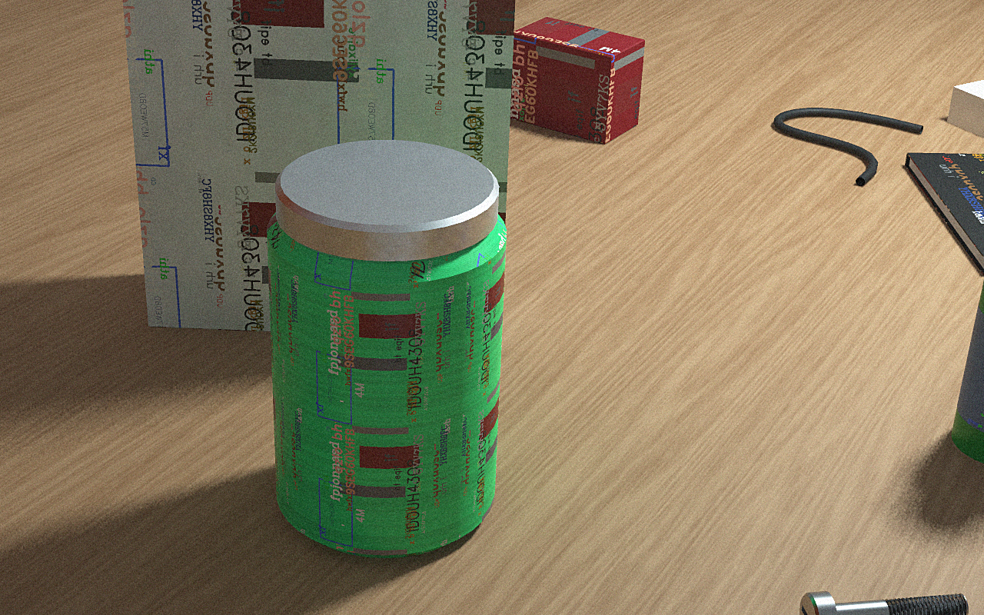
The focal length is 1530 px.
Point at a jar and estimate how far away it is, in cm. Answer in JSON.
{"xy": [386, 344], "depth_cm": 54.5}
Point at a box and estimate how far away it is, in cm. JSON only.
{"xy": [576, 79], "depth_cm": 97.7}
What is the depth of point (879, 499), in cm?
64.5
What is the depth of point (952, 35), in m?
1.215
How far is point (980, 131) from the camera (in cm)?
102.1
